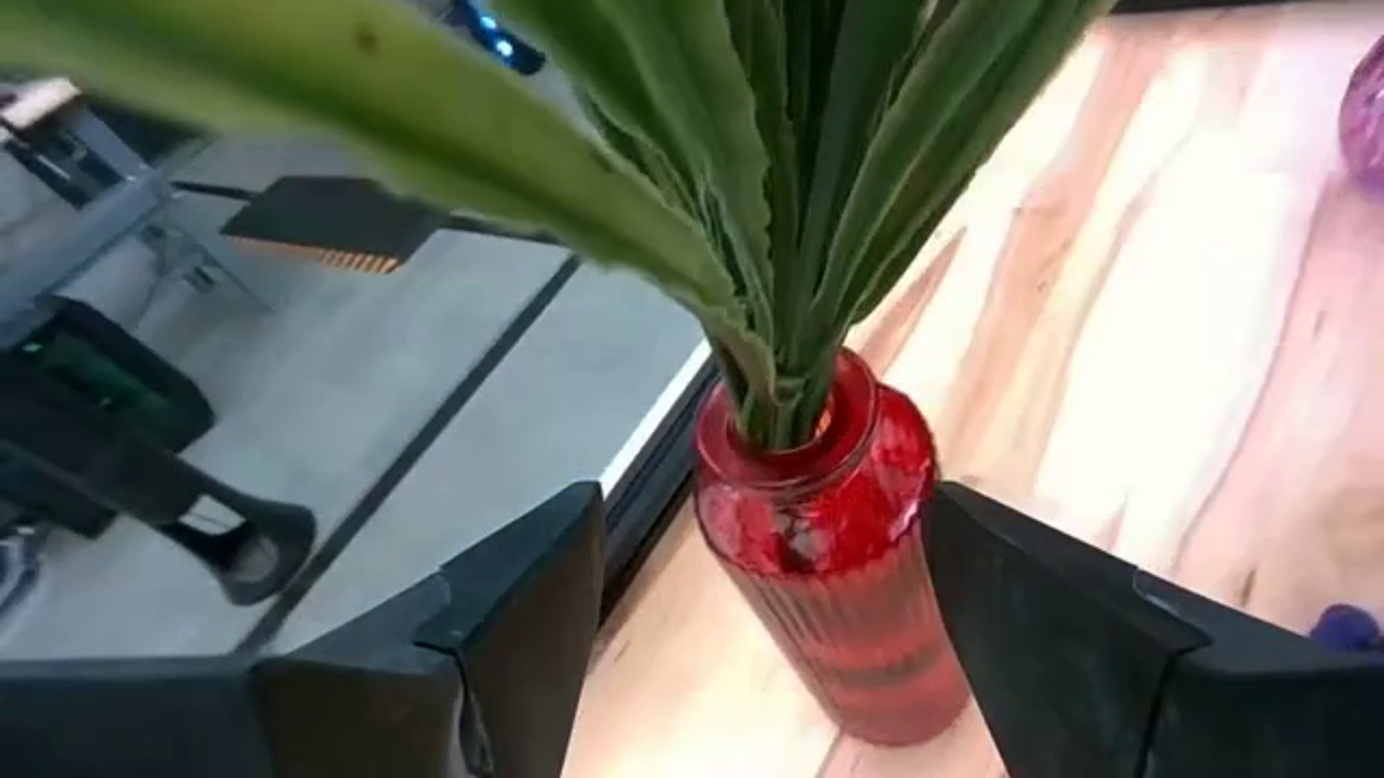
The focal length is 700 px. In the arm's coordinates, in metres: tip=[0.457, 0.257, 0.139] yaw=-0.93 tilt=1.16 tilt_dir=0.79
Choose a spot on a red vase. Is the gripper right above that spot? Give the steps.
Red vase: pixel (833, 539)
Going straight down, the gripper lands at: (807, 606)
Error right in the picture ~ 0.007 m
Error up in the picture ~ 0.010 m
Picture right, in the arm's axes = (cos(yaw), sin(yaw)) = (cos(-0.93), sin(-0.93)) = (0.598, -0.802)
Picture up, in the arm's axes = (-sin(yaw), cos(yaw)) = (0.802, 0.598)
Move = error right * picture right + error up * picture up = 0.007 * (0.598, -0.802) + 0.010 * (0.802, 0.598) = (0.012, 0.000) m
Goal = tip + move = (0.457, 0.257) + (0.012, 0.000) = (0.469, 0.257) m
Length of the move = sqrt(0.012**2 + 0.000**2) = 0.012 m
Lined up (within 0.02 m)? 0.012 < 0.02, so yes
